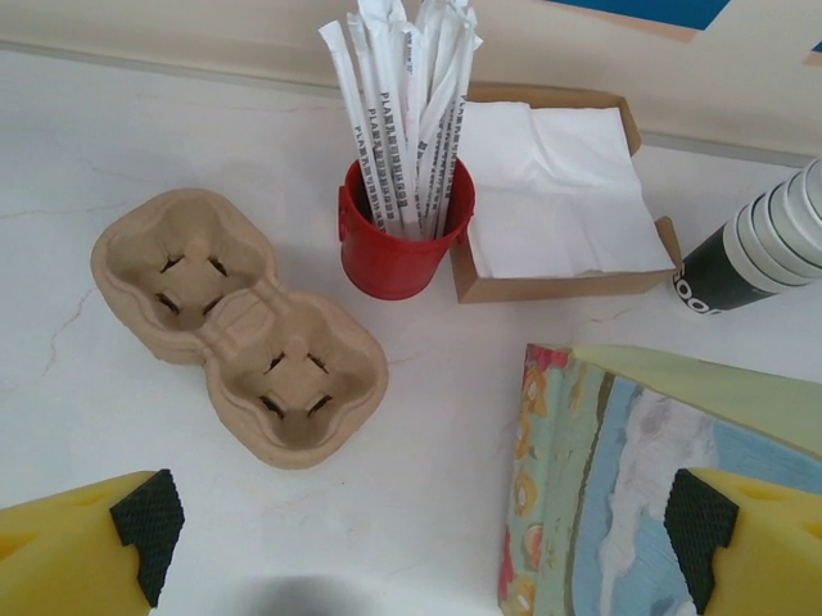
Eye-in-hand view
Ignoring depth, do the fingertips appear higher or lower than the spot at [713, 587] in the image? The fingertips are higher in the image.
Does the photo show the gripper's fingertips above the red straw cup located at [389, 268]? No.
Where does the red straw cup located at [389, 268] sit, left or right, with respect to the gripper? With respect to the fingers, the red straw cup located at [389, 268] is located on the left.
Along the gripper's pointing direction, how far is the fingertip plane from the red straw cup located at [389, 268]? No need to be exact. Looking down the gripper's axis, the fingertips are behind the red straw cup located at [389, 268] by 31 centimeters.
